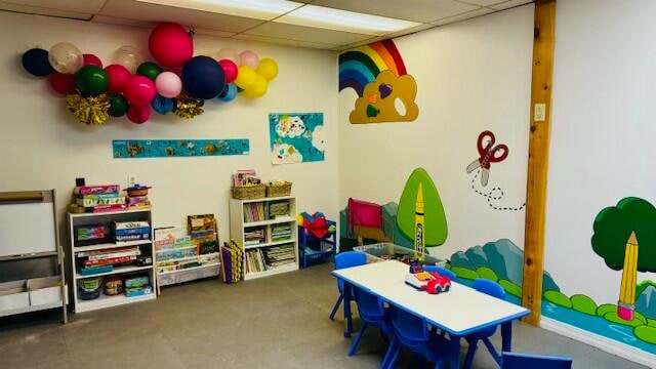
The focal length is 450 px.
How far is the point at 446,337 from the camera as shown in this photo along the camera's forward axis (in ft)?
10.5

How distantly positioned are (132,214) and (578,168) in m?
4.43

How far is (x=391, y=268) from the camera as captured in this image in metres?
3.80

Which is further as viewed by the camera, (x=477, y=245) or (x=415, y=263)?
(x=477, y=245)

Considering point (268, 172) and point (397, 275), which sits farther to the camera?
point (268, 172)

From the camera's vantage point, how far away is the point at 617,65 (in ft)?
11.2

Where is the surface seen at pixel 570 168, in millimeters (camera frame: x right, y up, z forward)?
(2037, 134, 3746)

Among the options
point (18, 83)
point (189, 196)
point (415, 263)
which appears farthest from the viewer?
point (189, 196)

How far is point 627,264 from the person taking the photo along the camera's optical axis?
342cm

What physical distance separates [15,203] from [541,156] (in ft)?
15.5

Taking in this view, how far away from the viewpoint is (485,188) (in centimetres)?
448

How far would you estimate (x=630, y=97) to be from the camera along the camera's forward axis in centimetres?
336

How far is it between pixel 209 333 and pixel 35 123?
8.93 feet

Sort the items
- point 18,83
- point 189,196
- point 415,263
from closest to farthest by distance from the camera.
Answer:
1. point 415,263
2. point 18,83
3. point 189,196

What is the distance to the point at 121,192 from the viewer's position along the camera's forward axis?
4840 millimetres

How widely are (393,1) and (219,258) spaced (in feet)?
11.4

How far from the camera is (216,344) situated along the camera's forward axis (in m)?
3.75

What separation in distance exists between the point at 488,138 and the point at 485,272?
135 cm

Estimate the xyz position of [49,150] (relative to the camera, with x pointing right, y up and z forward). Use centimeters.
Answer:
(-282, 35, 452)

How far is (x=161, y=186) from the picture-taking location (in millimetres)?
5156

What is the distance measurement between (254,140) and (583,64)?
12.2 ft

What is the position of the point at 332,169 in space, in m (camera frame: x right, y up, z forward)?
(0.07, 0.22, 6.45)

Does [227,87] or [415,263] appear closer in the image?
[415,263]
